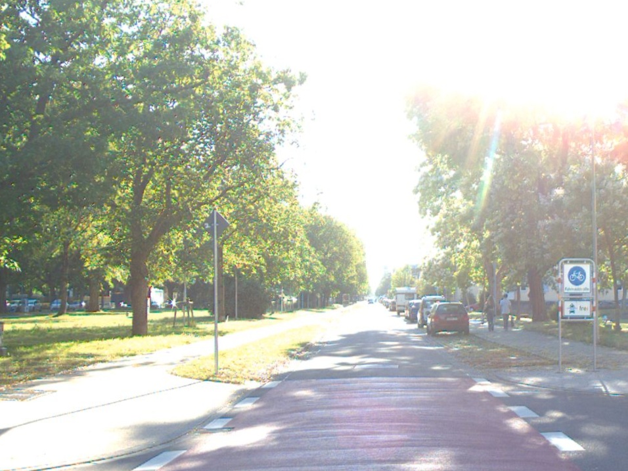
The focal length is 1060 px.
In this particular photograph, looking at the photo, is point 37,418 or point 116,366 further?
point 116,366

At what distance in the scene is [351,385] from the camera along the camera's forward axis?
62.6ft

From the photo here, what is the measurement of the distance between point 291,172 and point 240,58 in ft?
40.1

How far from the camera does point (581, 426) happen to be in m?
11.9

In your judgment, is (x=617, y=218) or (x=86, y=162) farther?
(x=617, y=218)

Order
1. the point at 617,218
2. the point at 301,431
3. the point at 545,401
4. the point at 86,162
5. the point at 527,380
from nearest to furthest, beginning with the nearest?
the point at 301,431, the point at 545,401, the point at 527,380, the point at 86,162, the point at 617,218

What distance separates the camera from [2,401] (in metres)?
15.8

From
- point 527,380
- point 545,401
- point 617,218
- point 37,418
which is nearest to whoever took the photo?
point 37,418

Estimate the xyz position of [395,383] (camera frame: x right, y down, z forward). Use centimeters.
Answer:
(148, 254, 1900)

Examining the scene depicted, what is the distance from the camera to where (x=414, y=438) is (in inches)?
452

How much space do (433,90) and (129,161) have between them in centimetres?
1254

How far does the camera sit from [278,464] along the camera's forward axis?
9937mm

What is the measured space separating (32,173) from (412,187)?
51.3m

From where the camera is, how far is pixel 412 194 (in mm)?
77300

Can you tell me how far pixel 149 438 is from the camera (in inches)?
498

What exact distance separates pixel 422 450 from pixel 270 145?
2519cm

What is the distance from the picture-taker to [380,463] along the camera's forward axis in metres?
9.70

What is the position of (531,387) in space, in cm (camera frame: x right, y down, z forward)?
(373, 251, 1797)

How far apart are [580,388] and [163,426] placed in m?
7.61

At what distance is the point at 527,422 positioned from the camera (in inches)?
491

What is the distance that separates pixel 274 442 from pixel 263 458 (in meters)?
1.30

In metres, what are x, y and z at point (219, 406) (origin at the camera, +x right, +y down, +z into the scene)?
(-1.44, 2.50, 16.45)
